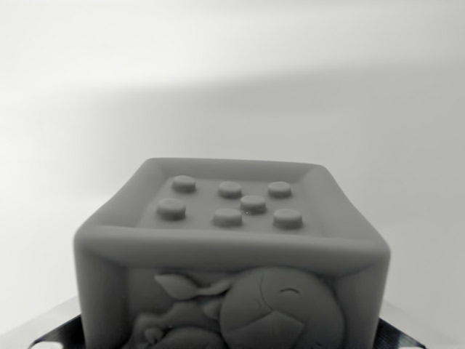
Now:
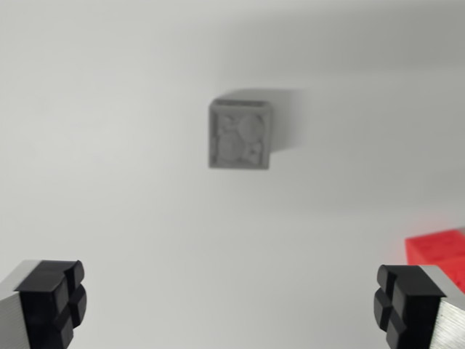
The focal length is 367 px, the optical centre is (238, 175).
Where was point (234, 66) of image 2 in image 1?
[218, 52]
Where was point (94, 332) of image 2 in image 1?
out of view
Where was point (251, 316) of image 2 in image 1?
out of view
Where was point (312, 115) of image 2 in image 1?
[400, 166]
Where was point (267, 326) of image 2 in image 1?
out of view
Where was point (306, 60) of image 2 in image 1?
[393, 37]
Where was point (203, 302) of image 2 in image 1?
out of view
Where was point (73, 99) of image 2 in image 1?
out of view
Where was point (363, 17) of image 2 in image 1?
out of view
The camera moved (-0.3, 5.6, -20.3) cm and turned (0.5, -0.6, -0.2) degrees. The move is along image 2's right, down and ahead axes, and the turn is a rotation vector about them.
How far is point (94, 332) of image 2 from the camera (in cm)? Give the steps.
Match in image 1: out of view, so can't triangulate
Depth ≈ 43.4 cm
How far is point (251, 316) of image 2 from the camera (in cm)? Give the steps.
Match in image 1: out of view, so can't triangulate
Depth ≈ 42.5 cm
